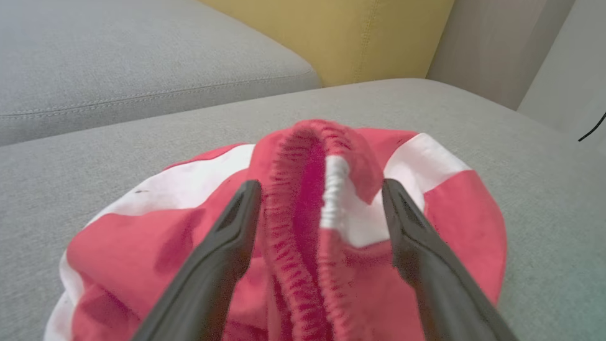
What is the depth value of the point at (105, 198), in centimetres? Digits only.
20.6

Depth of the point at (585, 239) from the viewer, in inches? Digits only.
9.6

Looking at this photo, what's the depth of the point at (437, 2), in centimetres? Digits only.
64.4

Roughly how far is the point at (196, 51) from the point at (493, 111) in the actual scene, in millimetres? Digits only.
521

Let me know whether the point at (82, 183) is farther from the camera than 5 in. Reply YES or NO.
YES

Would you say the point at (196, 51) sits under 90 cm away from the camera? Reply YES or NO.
YES

